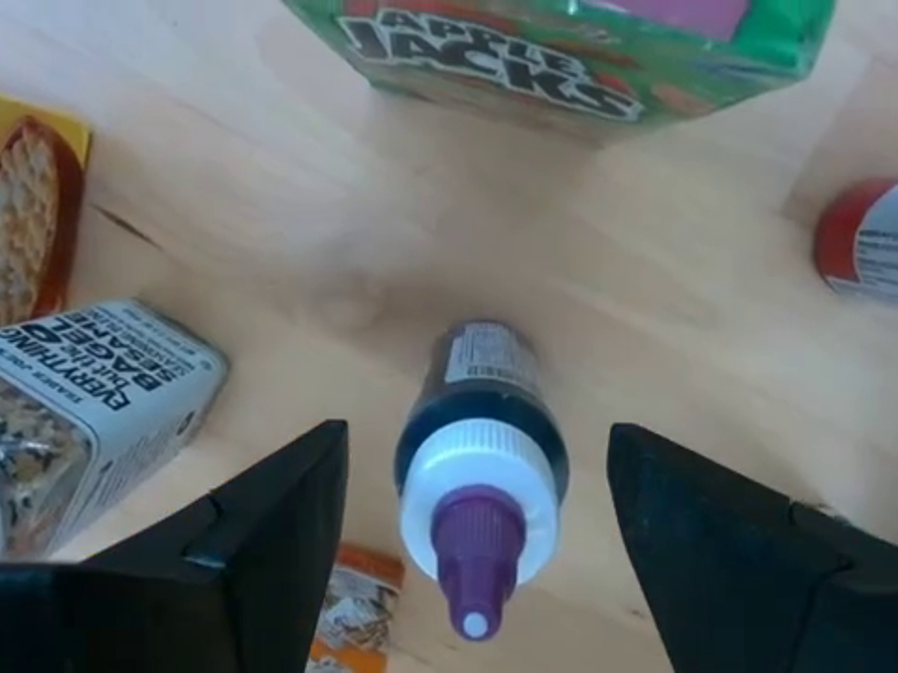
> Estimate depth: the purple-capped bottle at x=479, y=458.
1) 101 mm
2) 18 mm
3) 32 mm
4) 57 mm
1) 101 mm
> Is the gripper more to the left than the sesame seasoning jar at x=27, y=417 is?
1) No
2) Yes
1) No
